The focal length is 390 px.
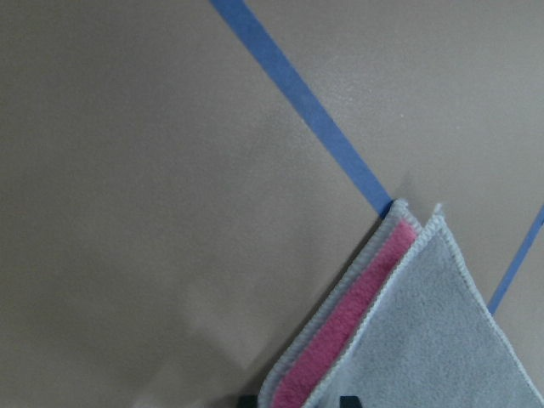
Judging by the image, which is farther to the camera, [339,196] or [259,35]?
[339,196]

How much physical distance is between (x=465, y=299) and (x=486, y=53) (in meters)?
0.13

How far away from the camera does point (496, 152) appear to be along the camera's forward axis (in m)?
0.22

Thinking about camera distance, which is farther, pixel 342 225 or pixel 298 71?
pixel 342 225

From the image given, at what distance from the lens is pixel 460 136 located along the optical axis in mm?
201

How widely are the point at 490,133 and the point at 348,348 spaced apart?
13.9 centimetres

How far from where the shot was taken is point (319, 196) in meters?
0.16

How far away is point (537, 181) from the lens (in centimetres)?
24.3

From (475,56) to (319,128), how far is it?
10.4cm

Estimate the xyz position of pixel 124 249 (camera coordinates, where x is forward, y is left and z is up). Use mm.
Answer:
(127, 48, -14)

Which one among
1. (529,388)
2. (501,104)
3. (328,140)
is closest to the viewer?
(328,140)

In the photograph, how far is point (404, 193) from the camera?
186mm

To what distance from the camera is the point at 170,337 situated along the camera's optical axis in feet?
0.46

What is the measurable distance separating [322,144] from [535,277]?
19.3cm

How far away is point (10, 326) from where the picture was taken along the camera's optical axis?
115mm

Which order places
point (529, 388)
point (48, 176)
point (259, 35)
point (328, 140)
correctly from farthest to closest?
1. point (529, 388)
2. point (328, 140)
3. point (259, 35)
4. point (48, 176)

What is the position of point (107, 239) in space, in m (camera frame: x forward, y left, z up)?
(0.125, 0.052, -0.011)

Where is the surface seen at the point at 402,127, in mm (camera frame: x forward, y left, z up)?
(180, -60, 36)

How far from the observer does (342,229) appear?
171 millimetres

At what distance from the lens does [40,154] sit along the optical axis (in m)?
0.11

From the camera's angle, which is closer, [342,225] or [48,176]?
[48,176]

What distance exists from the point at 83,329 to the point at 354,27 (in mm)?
150

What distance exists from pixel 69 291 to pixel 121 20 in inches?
3.30
